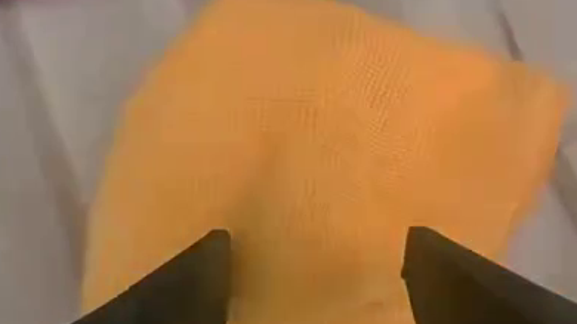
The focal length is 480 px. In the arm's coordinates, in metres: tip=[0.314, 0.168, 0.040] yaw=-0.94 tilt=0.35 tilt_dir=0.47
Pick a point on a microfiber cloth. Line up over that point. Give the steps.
Microfiber cloth: pixel (314, 176)
Where the gripper would land: (310, 236)
Offset right in the picture ≈ 0.001 m
Offset up in the picture ≈ 0.015 m
Picture right, in the arm's axes = (cos(yaw), sin(yaw)) = (cos(-0.94), sin(-0.94)) = (0.590, -0.808)
Picture up, in the arm's axes = (-sin(yaw), cos(yaw)) = (0.808, 0.590)
Move = offset right × picture right + offset up × picture up = 0.001 × (0.590, -0.808) + 0.015 × (0.808, 0.590) = (0.013, 0.008) m
Goal = tip + move = (0.314, 0.168) + (0.013, 0.008) = (0.327, 0.176) m
Distance to move = √(0.013² + 0.008²) = 0.015 m
Lined up already (within 0.02 m)? 0.015 < 0.02, so yes
